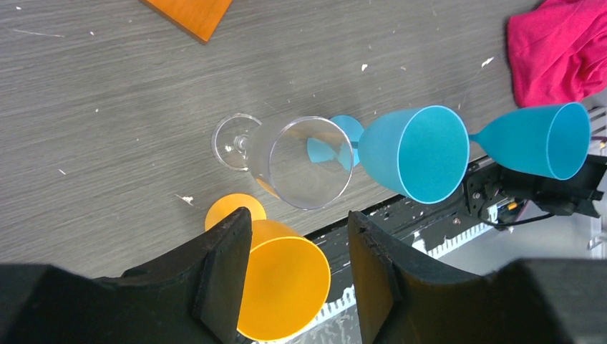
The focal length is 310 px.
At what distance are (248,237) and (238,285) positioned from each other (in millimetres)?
24

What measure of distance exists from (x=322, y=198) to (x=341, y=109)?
250 mm

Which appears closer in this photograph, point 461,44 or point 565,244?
point 461,44

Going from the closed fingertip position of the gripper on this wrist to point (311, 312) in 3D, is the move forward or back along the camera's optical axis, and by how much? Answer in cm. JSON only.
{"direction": "forward", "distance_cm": 10.1}

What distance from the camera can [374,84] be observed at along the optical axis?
0.423 m

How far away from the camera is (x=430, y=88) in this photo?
1.507ft

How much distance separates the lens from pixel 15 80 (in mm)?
279

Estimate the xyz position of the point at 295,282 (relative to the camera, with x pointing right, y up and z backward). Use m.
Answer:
(-0.006, -0.097, -0.277)

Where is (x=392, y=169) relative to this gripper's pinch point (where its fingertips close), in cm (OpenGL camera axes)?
(7.8, 2.2, -11.2)

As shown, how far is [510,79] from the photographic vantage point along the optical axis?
1.708 ft

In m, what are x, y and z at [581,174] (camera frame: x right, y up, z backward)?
(0.379, -0.001, -0.416)

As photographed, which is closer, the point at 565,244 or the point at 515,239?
the point at 515,239

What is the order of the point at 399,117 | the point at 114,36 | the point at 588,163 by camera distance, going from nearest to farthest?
1. the point at 399,117
2. the point at 114,36
3. the point at 588,163

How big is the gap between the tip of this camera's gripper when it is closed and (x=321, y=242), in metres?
0.289

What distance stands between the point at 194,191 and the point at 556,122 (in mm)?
431

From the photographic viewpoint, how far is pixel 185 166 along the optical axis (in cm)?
34.7

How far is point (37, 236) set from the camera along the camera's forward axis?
304 mm

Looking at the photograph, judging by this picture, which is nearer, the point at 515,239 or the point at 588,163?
the point at 588,163

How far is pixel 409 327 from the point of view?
63 millimetres

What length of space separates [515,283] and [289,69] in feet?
1.208

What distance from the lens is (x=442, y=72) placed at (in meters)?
0.463

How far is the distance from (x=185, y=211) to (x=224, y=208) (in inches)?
1.75

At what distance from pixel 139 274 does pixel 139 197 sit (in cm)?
30.5

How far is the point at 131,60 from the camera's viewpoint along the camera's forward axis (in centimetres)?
31.1

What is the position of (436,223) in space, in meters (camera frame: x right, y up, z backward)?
(0.217, -0.081, -0.500)

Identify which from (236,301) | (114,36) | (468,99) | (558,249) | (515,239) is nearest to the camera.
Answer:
(236,301)

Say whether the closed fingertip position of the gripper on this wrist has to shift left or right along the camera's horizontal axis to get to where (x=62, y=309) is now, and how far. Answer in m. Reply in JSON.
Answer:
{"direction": "left", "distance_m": 0.026}
